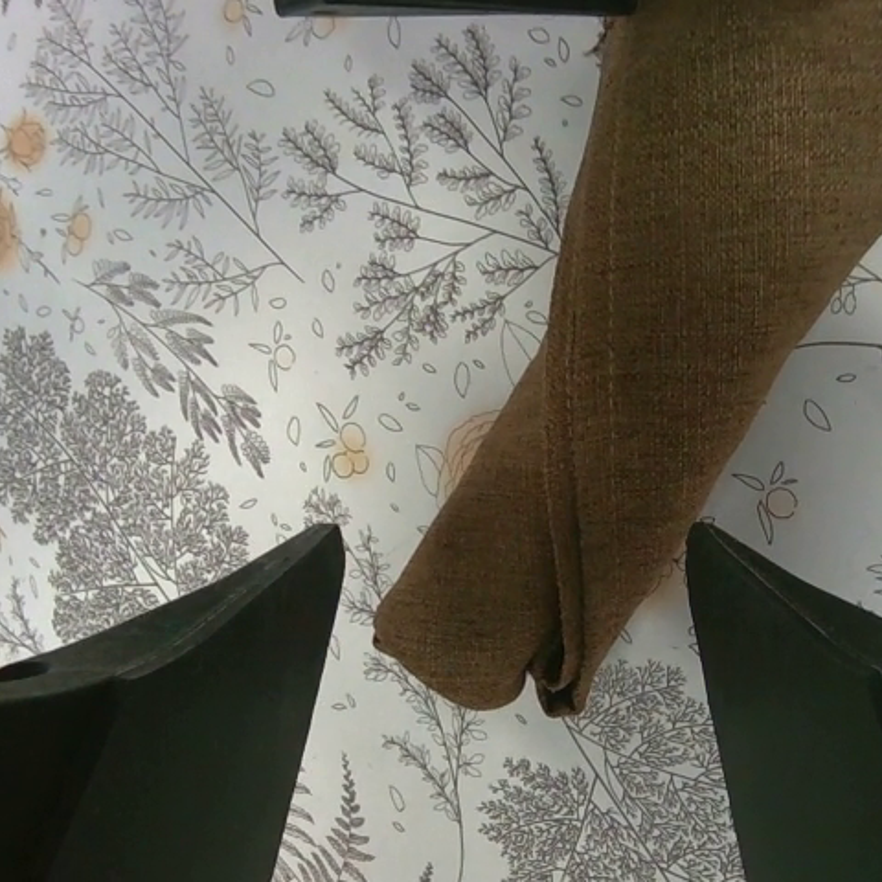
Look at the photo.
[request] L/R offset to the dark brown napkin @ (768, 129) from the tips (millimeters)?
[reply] right 52 millimeters
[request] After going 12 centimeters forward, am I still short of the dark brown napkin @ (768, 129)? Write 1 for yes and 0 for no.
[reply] 0
